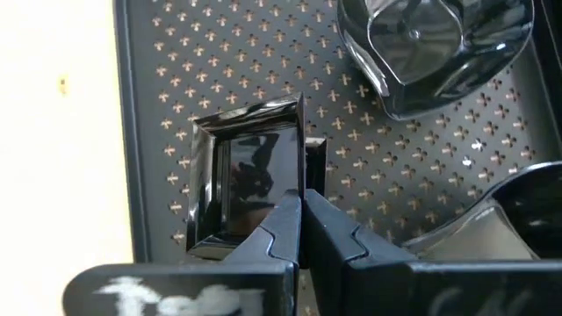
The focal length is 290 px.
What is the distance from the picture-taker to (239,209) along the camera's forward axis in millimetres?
133

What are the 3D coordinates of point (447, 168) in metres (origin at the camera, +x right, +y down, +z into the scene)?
(0.089, 0.006, 0.150)

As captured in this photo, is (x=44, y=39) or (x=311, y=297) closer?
(x=311, y=297)

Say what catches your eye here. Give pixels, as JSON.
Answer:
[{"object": "mesh tray", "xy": [150, 104]}]

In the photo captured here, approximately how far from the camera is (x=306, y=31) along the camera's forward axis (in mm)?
166

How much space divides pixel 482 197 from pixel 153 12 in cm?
21.1

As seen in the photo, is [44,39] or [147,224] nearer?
[147,224]

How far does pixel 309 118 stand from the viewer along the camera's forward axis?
15.9 centimetres

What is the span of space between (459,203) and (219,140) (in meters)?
0.127

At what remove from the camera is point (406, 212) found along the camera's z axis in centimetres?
14.9

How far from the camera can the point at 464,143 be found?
0.497 feet

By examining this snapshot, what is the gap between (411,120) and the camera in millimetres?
155

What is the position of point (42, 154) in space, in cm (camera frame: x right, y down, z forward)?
(-14.1, -0.1, 16.8)

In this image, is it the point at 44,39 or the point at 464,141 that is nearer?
the point at 464,141

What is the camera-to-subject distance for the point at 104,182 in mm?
164

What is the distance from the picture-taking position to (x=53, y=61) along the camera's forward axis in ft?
0.575

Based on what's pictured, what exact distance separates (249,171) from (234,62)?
2.78 inches

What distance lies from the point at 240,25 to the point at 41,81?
0.417 feet
